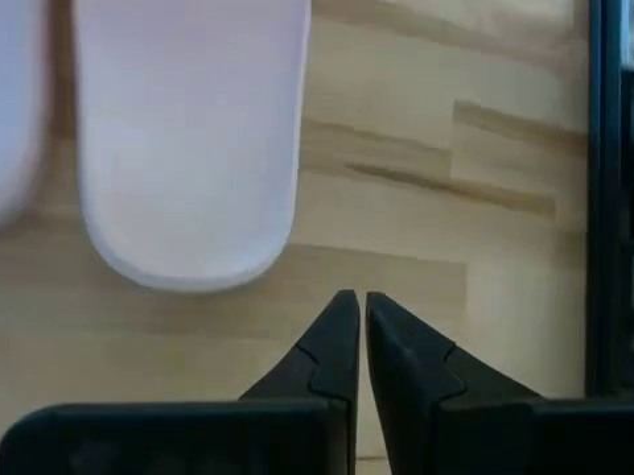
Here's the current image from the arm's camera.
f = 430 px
Looking through the camera, the black frame rail @ [608, 185] is about 24.0 cm away.
Looking through the camera, the point at [316, 362] is about 6.8 cm away.
Looking through the camera, the point at [458, 194] is about 22.2 cm away.
Looking through the camera, the point at [394, 399] is about 8.0 cm away.
Looking through the camera, the point at [472, 116] is about 22.8 cm away.
Looking through the camera, the point at [420, 197] is about 21.6 cm away.
The distance between the lens and the point at [466, 176] is 22.4 cm.
The point at [173, 413] is at a depth of 3.5 cm.
